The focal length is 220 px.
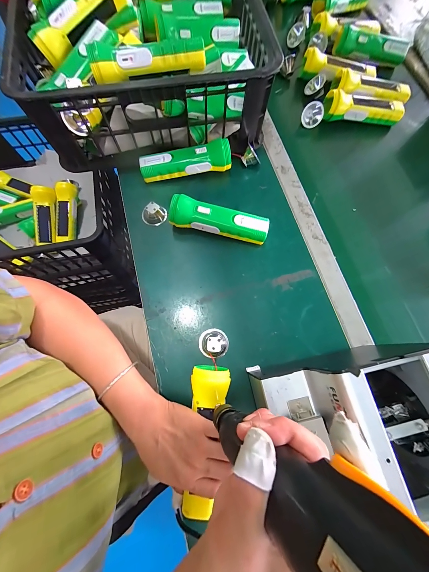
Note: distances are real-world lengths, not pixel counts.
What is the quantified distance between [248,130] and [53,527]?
1.878ft

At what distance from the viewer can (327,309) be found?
14.03 inches

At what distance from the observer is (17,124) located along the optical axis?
0.58 meters

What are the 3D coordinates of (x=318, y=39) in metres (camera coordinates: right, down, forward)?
(0.256, -0.607, 0.545)

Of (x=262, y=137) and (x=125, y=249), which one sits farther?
(x=125, y=249)

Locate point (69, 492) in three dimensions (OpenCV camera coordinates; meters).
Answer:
(-0.121, 0.173, 0.185)

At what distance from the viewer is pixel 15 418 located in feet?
0.57

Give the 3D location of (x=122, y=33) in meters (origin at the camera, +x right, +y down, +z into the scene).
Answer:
(-0.164, -0.451, 0.395)

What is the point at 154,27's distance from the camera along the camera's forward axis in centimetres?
45.9

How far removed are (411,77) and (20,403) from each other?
96.1 centimetres

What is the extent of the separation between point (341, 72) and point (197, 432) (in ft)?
2.40

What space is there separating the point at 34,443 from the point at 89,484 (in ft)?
0.21

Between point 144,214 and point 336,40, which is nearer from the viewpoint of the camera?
point 144,214

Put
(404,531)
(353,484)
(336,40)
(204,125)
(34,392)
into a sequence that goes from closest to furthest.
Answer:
(404,531)
(353,484)
(34,392)
(204,125)
(336,40)

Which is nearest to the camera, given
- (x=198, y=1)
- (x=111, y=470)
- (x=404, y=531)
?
(x=404, y=531)

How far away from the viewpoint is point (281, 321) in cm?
35.1

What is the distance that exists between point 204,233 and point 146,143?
8.06 inches

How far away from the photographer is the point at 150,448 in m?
0.25

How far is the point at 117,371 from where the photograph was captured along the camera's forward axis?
26.5cm

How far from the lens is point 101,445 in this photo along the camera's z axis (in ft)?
0.74

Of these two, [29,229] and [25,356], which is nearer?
[25,356]

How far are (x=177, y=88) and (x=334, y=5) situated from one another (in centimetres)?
65.6

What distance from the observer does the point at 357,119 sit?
1.550 ft
